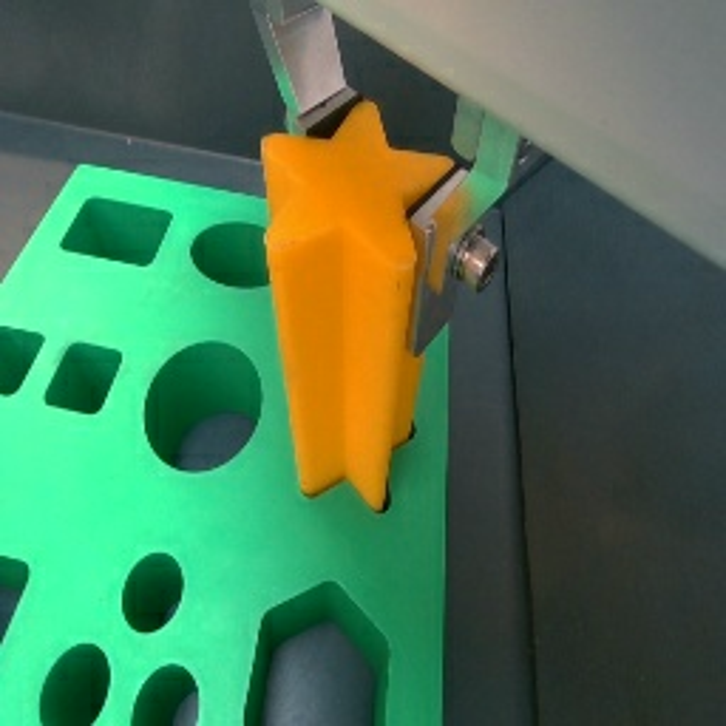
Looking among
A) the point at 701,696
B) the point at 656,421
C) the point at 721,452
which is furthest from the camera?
the point at 656,421

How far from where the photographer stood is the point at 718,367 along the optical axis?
0.19m

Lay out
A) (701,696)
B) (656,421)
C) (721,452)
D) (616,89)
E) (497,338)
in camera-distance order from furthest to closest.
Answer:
(497,338), (656,421), (721,452), (701,696), (616,89)

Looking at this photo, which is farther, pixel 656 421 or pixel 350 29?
pixel 350 29

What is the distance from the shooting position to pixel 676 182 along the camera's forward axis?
0.06 metres

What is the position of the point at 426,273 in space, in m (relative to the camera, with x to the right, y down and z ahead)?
(0.019, -0.017, 0.115)

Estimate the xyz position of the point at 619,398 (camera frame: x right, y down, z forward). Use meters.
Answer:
(0.133, 0.013, 0.220)

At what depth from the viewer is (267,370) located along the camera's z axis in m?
0.21

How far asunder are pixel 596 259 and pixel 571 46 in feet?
0.75

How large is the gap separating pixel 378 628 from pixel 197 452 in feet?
0.42

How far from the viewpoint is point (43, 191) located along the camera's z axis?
12.96 inches

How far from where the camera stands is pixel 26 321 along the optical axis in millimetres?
215

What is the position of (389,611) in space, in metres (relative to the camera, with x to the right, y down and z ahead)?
(0.013, 0.071, 0.168)

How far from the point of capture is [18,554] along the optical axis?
0.17m

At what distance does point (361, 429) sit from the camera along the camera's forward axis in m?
0.15

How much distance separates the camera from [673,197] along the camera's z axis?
2.52 inches

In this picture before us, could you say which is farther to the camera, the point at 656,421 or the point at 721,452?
the point at 656,421

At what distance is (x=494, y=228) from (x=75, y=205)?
28.5 centimetres

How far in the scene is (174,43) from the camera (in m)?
0.33

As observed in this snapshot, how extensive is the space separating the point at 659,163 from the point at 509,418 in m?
0.22

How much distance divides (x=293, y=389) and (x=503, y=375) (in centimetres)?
18.3

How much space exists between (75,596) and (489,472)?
0.20m
